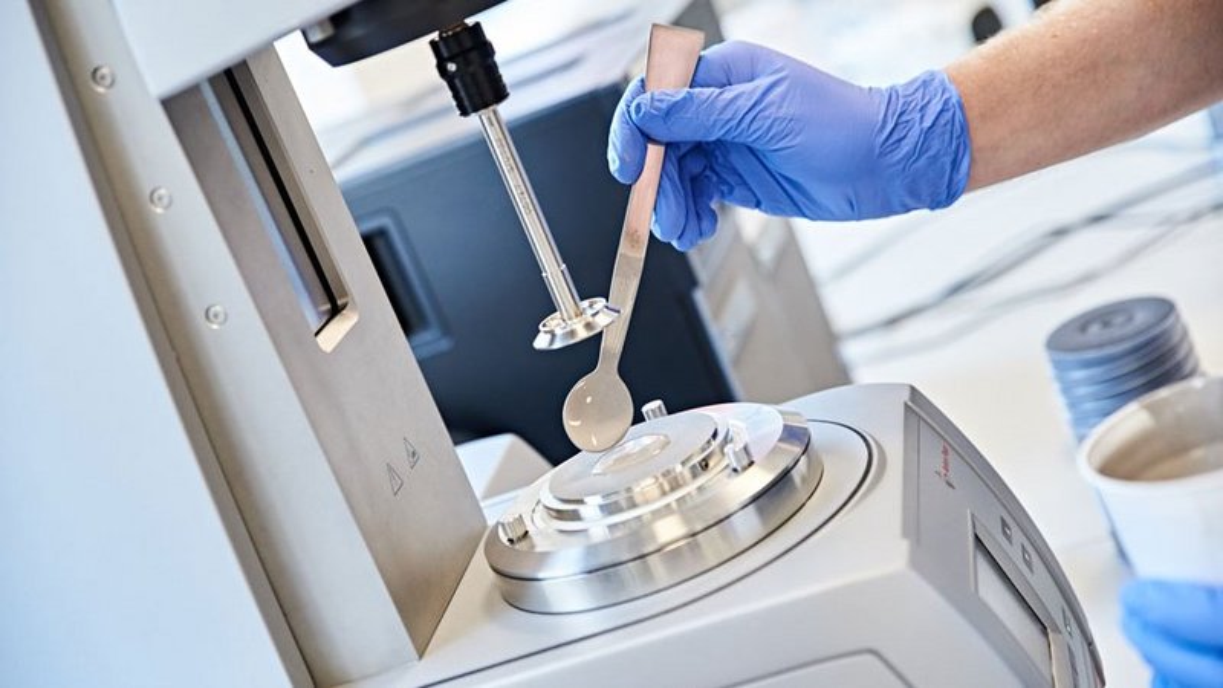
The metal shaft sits 78.0 cm from the camera.
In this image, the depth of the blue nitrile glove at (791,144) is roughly 93.9 cm.
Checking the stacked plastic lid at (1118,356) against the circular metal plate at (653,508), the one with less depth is the circular metal plate.
